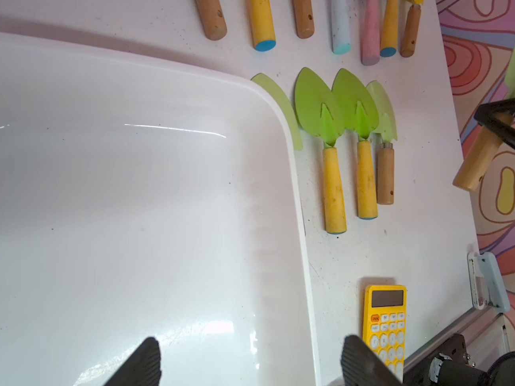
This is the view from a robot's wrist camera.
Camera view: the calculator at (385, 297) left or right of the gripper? Right.
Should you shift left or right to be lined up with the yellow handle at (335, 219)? Right.
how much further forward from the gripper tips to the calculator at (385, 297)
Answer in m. ~0.21 m.
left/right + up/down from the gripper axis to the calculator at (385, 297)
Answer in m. Right 0.19 m, down 0.19 m.
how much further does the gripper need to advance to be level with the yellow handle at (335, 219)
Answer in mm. ~219 mm.
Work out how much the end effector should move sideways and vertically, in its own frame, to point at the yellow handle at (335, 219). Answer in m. Right 0.10 m, down 0.08 m.
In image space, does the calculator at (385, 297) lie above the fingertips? Yes.
